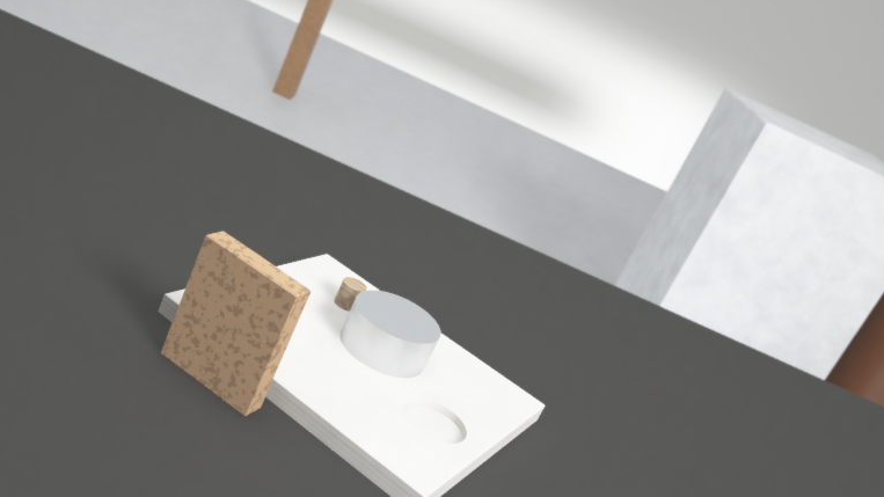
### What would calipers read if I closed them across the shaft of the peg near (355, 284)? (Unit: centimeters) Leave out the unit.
1.4

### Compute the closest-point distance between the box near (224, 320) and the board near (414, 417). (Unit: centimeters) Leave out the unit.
1.0

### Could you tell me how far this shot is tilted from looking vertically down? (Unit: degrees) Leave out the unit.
70

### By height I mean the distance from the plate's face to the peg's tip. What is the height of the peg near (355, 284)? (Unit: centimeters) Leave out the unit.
1.3

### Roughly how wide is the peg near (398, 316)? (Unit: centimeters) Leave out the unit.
4.7

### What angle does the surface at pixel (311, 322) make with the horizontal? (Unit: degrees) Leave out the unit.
0

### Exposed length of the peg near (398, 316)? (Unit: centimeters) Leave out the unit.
2.1

